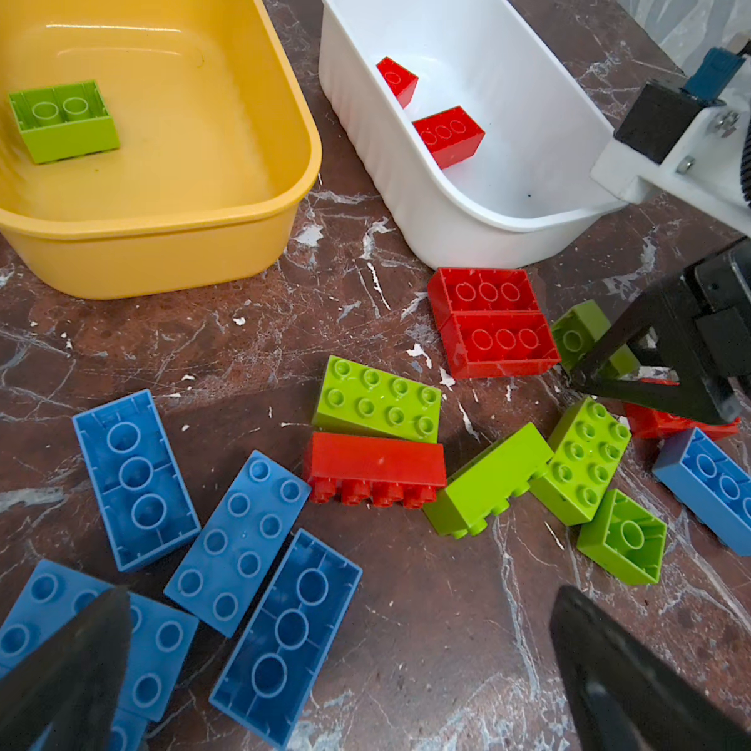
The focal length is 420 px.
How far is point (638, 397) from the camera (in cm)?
22.7
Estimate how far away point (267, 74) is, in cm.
25.6
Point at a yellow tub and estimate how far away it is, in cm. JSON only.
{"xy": [156, 233], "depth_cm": 18.4}
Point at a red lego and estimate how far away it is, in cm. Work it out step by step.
Position in the image: (389, 470)
Edges: (304, 466), (446, 479)
Size in the image = √((446 − 304)² + (479 − 466)²) = 143 px
True size ≈ 6.6 cm
Depth = focal length × true size / size in the image = 420 × 6.6 / 143 = 19.4 cm
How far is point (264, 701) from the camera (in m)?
0.16
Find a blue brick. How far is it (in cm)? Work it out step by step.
Position in the image: (273, 668)
Edges: (251, 618), (325, 657)
Size in the image = √((325 − 251)² + (657 − 618)²) = 84 px
True size ≈ 3.2 cm
Depth = focal length × true size / size in the image = 420 × 3.2 / 84 = 16.0 cm
